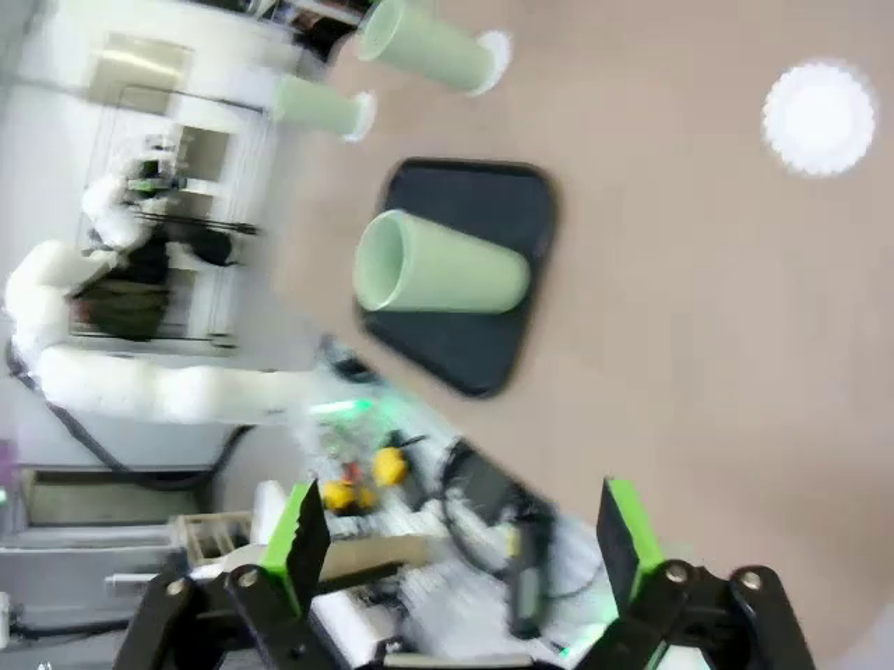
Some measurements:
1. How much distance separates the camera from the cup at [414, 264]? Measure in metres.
Its depth is about 0.419 m.
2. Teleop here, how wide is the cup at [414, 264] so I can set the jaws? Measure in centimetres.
Maybe 8.0 cm.
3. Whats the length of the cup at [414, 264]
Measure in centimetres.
close to 17.8 cm
